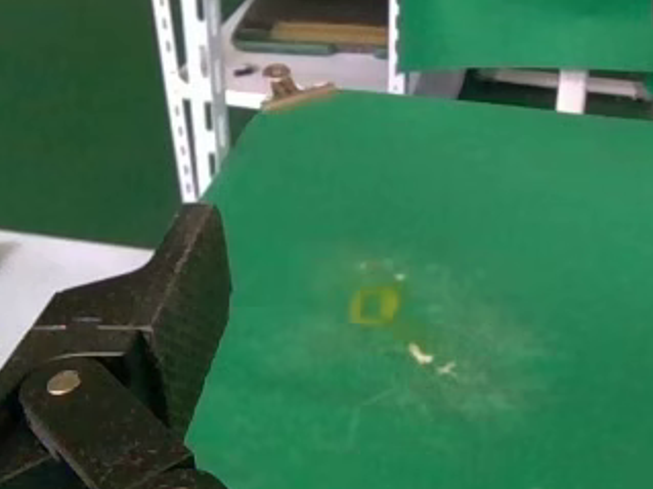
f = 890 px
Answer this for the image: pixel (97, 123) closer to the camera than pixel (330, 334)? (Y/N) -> N
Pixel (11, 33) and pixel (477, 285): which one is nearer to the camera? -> Pixel (477, 285)
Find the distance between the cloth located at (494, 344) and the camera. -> 0.566 m
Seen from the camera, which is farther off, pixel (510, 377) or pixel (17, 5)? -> Pixel (17, 5)
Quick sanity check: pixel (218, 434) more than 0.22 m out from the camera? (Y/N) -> Y
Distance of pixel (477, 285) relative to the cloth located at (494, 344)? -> 0.059 m
